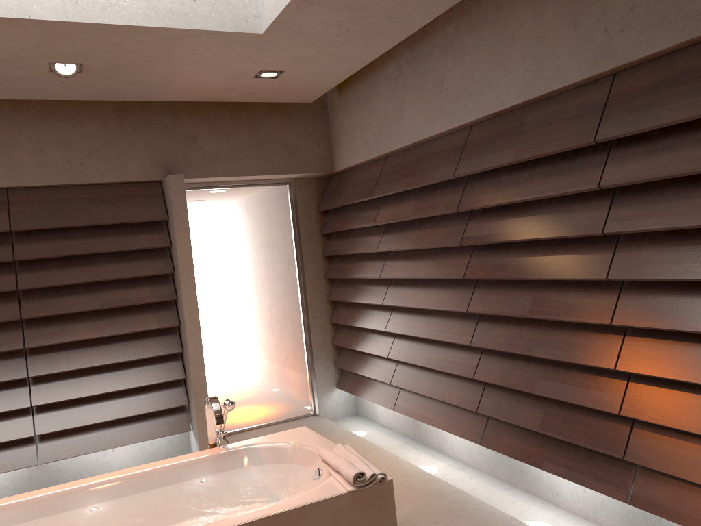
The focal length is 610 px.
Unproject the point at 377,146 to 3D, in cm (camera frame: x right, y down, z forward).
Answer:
(19, -82, 427)

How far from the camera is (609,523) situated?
2.87m

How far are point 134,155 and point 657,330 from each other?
3468 millimetres

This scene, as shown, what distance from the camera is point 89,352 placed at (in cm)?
410

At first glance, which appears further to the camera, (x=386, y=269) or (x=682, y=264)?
(x=386, y=269)

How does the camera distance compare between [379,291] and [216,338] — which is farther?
[216,338]

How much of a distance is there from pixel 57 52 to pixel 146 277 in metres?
1.73

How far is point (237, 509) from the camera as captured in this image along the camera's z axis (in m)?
2.36

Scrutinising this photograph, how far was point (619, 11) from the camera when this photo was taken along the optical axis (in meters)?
2.41

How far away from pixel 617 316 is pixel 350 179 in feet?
8.77

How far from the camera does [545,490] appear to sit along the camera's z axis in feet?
10.6

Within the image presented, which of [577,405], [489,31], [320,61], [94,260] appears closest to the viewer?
[577,405]

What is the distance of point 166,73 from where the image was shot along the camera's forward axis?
3.54m

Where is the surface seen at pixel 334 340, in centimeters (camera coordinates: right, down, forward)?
(-14, 65, 515)

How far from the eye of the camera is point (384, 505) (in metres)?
2.28

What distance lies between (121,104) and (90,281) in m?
1.25

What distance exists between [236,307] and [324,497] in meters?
2.85

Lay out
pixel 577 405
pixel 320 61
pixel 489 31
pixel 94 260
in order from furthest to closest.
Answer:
pixel 94 260, pixel 320 61, pixel 489 31, pixel 577 405

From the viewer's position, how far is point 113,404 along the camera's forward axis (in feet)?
13.6

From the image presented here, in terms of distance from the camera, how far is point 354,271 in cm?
468

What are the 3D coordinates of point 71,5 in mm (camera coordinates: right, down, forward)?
(-1230, -1133, 2676)

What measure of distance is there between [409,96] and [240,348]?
7.80ft

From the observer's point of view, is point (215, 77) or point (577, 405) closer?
point (577, 405)
